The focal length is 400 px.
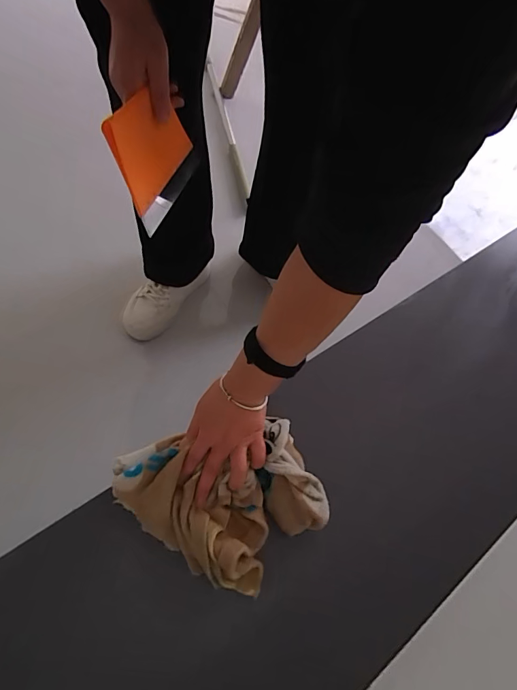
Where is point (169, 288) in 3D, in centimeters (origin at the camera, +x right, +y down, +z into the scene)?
(-19.4, -12.3, 86.4)

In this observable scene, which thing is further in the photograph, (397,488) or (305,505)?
(397,488)

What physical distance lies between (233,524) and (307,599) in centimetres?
15.5

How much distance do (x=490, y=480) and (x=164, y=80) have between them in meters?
0.695

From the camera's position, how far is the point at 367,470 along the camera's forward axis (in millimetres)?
606

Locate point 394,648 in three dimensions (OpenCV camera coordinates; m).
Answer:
(0.161, 0.359, 0.473)

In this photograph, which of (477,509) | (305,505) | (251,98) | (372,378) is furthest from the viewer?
(251,98)

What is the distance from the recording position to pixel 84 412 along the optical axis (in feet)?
4.178

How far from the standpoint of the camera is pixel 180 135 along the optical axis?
0.529m

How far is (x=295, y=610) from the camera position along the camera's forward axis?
0.524m

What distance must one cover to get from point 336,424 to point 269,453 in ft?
0.597

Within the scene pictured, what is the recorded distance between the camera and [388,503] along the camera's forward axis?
579mm

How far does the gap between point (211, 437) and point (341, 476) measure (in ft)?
0.767

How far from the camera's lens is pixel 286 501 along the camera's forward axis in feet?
1.600

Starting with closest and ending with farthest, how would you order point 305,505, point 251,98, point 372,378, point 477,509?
point 305,505, point 477,509, point 372,378, point 251,98

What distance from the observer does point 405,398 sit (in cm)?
65.7

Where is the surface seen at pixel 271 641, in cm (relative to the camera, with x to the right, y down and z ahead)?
(1.7, 37.9, 51.1)

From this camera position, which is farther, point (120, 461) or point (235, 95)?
point (235, 95)

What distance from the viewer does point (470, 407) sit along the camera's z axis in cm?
65.5

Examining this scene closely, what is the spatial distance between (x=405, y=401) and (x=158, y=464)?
40.4 centimetres

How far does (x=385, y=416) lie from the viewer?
2.120 feet
